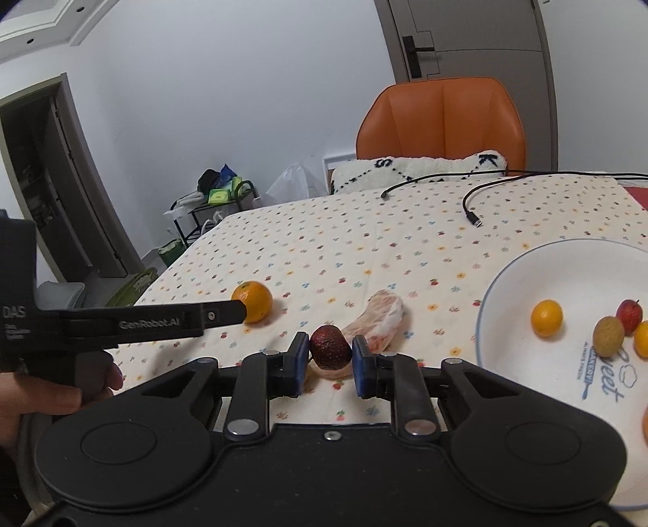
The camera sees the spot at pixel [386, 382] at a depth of 3.6 inches.
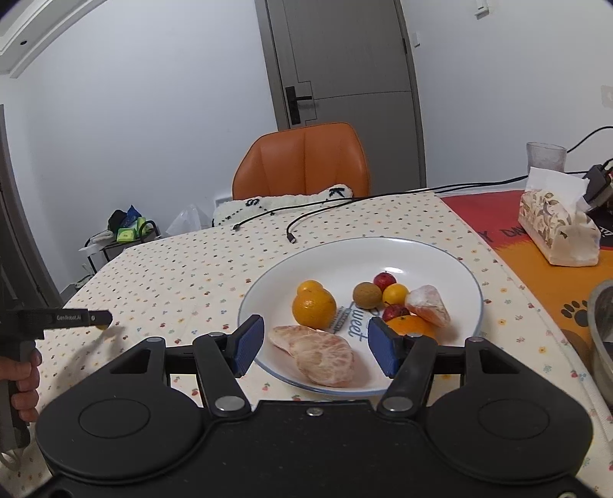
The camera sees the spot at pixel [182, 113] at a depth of 59.9 inches.
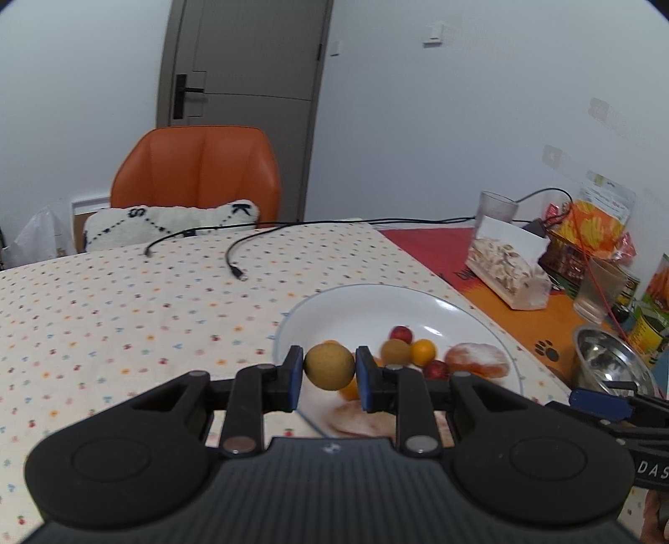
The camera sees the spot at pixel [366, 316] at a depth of 12.2 inches.
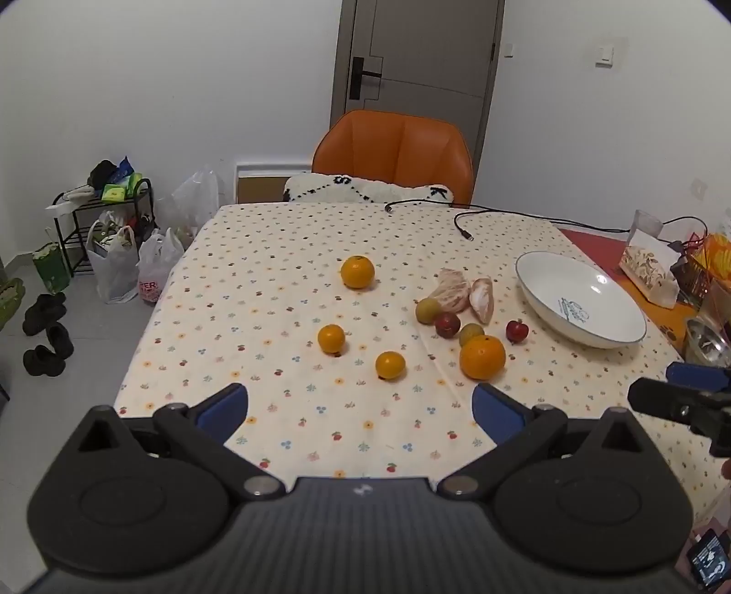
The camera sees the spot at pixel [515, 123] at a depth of 55.9 inches.
